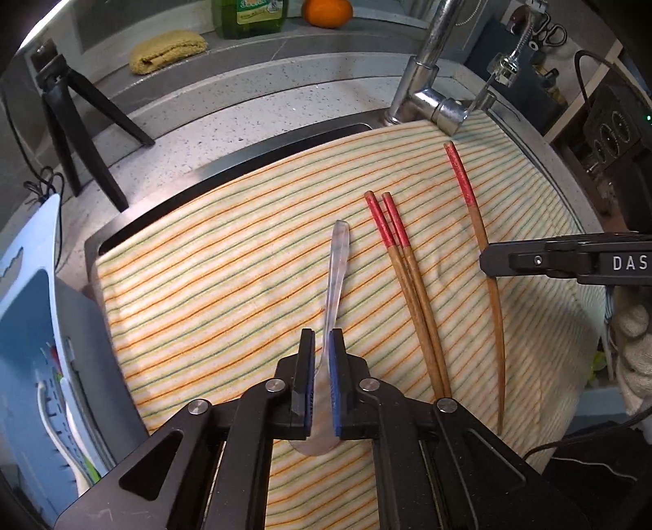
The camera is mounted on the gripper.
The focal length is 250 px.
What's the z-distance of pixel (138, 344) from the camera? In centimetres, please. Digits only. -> 12.4
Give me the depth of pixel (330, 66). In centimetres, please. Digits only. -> 27.7
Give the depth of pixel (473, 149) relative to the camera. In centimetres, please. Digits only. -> 23.4
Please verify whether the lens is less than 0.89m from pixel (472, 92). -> yes
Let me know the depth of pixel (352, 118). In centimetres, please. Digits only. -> 27.0
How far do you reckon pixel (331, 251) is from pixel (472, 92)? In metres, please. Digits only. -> 0.573
